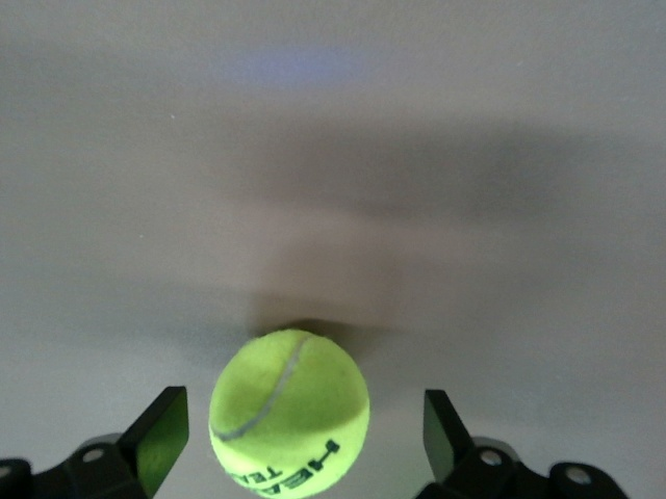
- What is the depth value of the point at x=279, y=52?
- 5.2 inches.
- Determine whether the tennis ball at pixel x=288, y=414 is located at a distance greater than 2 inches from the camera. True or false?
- True.
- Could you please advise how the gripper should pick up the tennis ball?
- Center the ball between the two fingers and close them gently around its sides.
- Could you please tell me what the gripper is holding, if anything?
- Nothing; its fingers are open.
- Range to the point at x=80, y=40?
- 5.1 inches.
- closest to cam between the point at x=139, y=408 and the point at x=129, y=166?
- The point at x=129, y=166.
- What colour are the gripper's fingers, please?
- Mostly black
